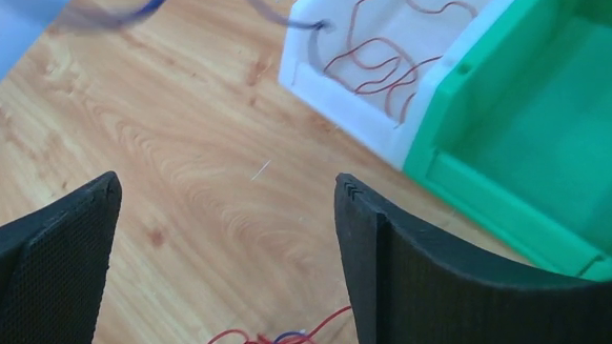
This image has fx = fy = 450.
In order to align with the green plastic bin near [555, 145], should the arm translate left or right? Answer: right
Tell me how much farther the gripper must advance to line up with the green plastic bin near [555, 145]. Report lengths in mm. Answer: 95 millimetres
